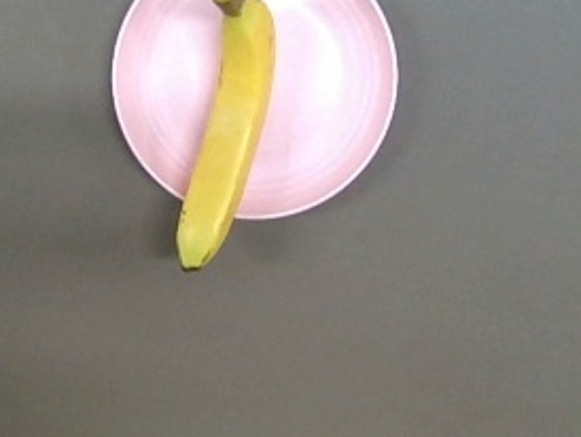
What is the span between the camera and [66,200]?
1.997ft

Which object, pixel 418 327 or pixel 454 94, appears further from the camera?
pixel 418 327

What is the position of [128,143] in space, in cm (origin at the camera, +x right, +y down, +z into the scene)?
(-11.5, -5.3, 57.0)

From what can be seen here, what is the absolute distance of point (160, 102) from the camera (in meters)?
0.576

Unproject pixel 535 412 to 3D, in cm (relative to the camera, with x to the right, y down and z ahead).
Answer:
(18.7, 14.9, 66.7)

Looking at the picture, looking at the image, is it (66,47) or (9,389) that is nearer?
(66,47)

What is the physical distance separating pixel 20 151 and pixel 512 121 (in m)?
0.359

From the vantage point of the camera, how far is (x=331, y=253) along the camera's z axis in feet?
2.053

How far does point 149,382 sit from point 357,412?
0.542 ft

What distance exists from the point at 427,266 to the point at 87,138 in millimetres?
270

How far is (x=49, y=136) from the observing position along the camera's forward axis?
594mm

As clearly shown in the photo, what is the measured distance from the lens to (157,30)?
560 mm

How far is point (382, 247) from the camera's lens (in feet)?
2.050

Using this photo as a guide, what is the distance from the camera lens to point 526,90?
0.593 metres

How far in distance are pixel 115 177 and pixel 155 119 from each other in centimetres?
5.9

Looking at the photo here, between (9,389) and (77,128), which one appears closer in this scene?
(77,128)

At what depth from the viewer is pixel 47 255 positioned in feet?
2.038

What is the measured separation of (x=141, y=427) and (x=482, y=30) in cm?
40.2

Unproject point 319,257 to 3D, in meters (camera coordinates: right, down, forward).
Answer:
(0.020, 0.029, 0.626)

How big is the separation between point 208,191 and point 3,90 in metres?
0.175

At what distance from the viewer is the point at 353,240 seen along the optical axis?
2.045 feet
